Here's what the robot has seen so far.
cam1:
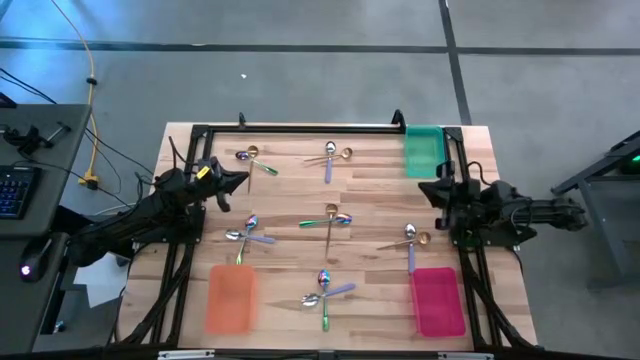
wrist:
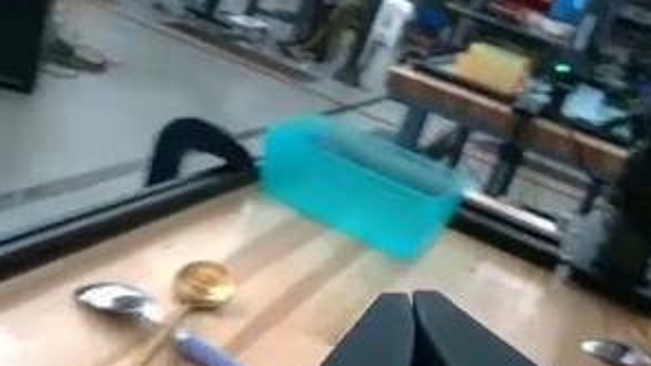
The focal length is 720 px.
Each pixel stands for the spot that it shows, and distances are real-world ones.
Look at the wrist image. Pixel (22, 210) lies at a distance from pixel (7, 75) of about 1.33 meters.
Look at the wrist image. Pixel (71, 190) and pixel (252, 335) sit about 2.31 meters from each other.
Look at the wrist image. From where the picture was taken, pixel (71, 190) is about 2.60 meters away.
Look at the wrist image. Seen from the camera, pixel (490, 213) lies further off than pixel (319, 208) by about 0.13 meters.
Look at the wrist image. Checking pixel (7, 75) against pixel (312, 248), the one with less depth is pixel (312, 248).
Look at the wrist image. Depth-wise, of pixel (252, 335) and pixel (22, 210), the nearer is pixel (252, 335).
